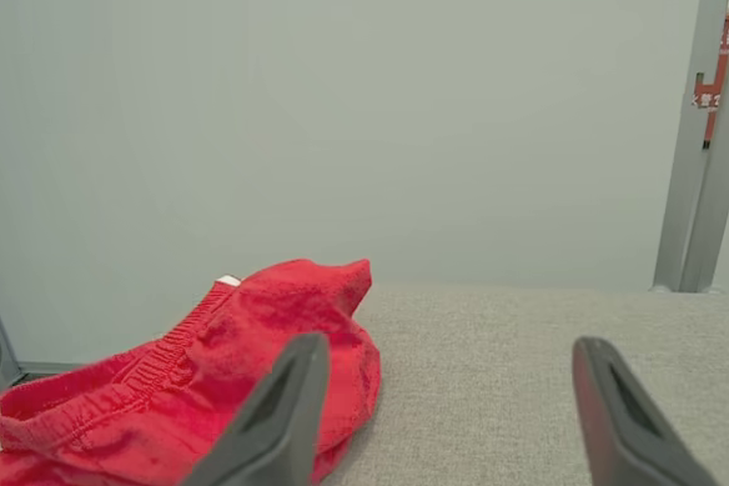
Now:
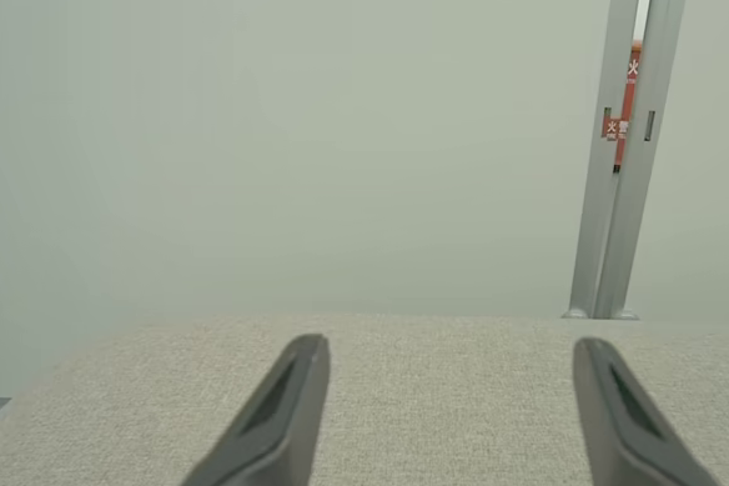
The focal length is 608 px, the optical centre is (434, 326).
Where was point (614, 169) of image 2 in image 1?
[704, 142]
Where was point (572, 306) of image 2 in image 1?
[656, 281]
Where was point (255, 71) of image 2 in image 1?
[338, 45]
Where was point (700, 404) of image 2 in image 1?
out of view
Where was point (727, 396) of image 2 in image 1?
out of view
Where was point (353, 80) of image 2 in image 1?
[436, 51]
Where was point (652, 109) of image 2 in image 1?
out of view
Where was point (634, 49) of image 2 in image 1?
out of view
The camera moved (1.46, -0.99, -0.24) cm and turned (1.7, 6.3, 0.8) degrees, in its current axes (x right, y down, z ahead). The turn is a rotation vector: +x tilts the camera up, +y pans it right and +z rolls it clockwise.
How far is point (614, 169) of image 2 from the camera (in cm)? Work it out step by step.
Same point in image 1: (704, 142)
Lens distortion: small
Without the rotation = (704, 142) rotated by (-1.7, -6.3, -0.8) degrees = (623, 165)
Shift in x = 623 - 614 = 9 px, too small to triangulate
Depth: about 75.4 cm
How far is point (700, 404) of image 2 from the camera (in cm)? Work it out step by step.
Same point in image 1: out of view, so can't triangulate
Depth: about 38.2 cm
